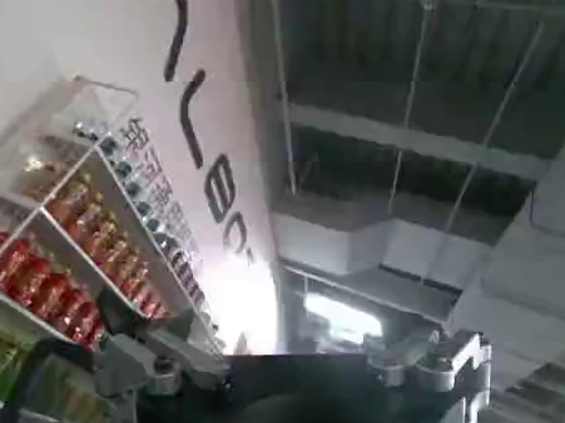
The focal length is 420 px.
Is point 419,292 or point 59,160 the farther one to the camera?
point 419,292

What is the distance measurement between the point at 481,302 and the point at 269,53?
190.3 centimetres

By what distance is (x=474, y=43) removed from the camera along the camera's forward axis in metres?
2.040

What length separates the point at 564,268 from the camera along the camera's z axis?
205.2cm

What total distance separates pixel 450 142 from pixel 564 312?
110.4 centimetres

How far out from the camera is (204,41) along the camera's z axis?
5.406 feet

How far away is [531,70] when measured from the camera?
2.001m

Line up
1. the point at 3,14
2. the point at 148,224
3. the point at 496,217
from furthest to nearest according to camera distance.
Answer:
the point at 496,217
the point at 148,224
the point at 3,14

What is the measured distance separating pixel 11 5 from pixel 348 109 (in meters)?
1.742

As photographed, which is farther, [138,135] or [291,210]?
[291,210]

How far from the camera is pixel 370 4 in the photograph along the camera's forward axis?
7.019 ft

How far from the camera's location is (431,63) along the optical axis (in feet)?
7.302

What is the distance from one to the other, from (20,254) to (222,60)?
119.9 cm

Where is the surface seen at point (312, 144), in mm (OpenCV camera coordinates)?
(213, -479, 3005)

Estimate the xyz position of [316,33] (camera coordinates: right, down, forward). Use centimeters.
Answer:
(19.5, -104.1, 244.6)

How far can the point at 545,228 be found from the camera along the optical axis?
197.3cm

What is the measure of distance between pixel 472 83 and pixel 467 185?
61.3 cm

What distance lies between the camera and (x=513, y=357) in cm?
270.8

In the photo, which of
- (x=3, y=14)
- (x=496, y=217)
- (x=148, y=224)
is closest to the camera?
(x=3, y=14)

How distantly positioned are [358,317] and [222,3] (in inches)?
106.06

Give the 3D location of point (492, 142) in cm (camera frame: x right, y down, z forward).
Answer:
(101.0, -33.3, 202.7)

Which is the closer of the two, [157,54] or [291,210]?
[157,54]

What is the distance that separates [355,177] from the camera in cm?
296.1
